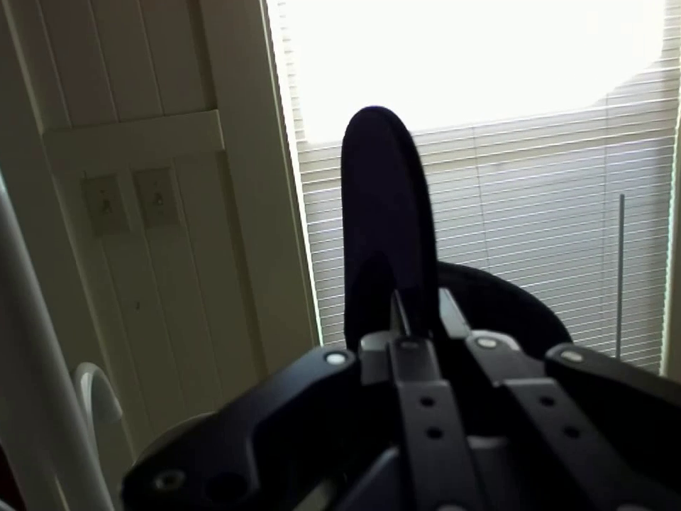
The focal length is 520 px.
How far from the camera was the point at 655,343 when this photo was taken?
131.0 centimetres

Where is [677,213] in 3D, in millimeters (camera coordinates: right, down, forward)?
(744, -93, 1171)

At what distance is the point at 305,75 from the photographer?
968mm

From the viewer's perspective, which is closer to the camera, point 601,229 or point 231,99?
point 231,99

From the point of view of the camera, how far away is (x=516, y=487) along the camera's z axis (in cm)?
8.6

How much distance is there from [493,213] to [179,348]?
0.712 meters

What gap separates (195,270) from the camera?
1.012m

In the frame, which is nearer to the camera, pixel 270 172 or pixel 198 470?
pixel 198 470

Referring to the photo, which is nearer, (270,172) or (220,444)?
(220,444)

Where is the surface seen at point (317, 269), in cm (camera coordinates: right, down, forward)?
(-4.9, 2.9, 108.1)

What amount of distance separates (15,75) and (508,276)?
1.024 meters

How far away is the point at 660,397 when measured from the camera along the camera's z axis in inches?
4.17

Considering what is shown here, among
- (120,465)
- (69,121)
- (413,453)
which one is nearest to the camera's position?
(413,453)

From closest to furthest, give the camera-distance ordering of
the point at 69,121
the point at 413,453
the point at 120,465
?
the point at 413,453
the point at 69,121
the point at 120,465

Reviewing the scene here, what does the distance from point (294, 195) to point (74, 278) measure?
1.449 ft

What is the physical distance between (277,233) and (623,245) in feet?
2.571

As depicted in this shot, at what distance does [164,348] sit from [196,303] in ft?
0.382

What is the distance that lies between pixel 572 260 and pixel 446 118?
0.446 meters

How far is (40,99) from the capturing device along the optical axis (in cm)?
87.6

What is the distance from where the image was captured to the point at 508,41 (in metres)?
1.016

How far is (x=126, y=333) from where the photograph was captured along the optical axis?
40.29 inches

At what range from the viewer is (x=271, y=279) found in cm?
104.2

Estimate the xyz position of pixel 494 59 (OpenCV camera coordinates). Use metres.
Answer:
(0.298, -0.380, 1.021)
